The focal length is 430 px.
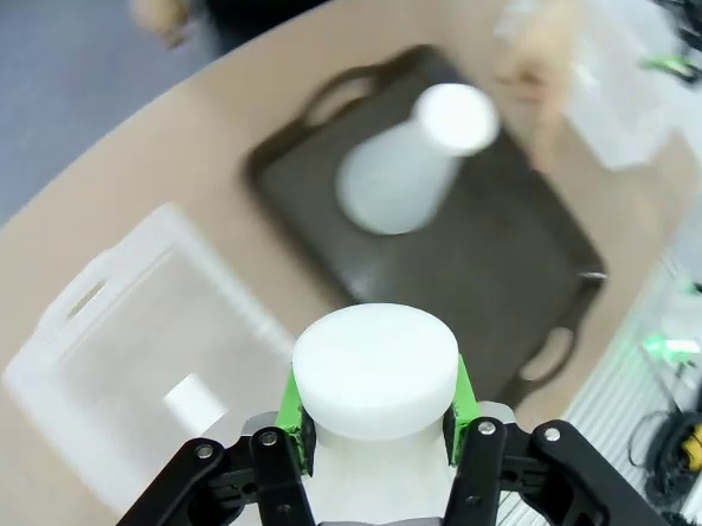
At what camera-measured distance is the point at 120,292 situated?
0.361m

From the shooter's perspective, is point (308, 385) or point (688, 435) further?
point (688, 435)

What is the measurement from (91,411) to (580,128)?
691 mm

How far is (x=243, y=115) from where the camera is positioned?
0.430 metres

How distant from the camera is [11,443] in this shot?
0.316 m

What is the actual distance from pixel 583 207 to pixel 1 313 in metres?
0.711

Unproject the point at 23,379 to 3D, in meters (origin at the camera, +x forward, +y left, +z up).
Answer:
(0.283, 0.283, -0.100)

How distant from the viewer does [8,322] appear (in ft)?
1.108

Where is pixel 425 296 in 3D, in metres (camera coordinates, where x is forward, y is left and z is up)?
(0.442, -0.078, -0.035)

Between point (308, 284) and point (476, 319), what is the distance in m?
0.186

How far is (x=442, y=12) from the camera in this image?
51.2 cm

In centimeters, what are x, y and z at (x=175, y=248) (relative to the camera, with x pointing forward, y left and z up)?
(39.1, 16.9, 1.4)

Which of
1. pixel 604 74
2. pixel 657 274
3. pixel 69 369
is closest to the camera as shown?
pixel 69 369

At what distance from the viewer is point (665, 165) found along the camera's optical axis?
1.945 feet

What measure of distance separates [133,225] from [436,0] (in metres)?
0.485

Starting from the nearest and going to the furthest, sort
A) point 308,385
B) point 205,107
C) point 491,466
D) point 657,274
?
1. point 491,466
2. point 308,385
3. point 205,107
4. point 657,274

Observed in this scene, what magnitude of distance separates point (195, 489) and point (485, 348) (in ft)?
1.338

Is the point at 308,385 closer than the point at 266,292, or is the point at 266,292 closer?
the point at 308,385

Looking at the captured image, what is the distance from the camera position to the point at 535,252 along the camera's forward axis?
486 millimetres

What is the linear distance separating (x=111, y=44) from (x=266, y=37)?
4.004 feet

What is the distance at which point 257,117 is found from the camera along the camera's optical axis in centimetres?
43.3

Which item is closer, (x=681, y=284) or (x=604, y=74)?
(x=604, y=74)

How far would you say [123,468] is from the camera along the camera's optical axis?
341 mm
